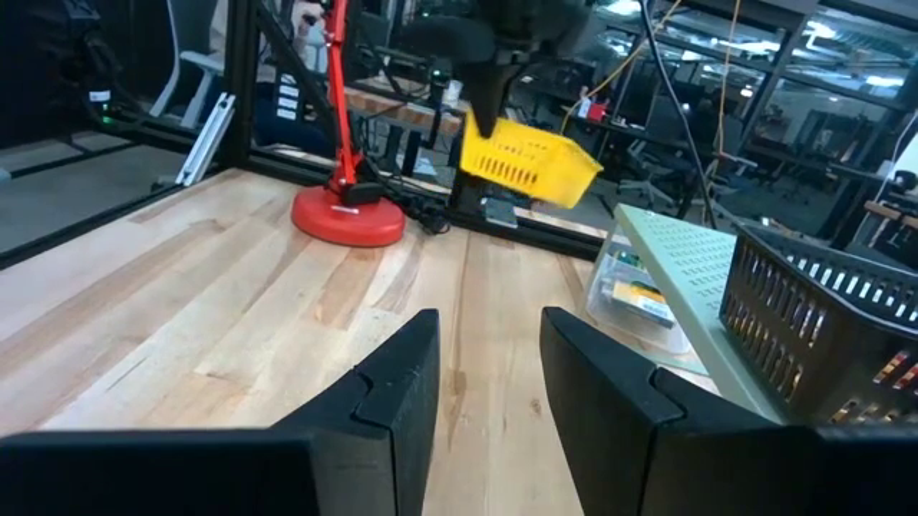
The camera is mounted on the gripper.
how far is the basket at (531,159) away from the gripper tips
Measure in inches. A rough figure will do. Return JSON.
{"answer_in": 14}
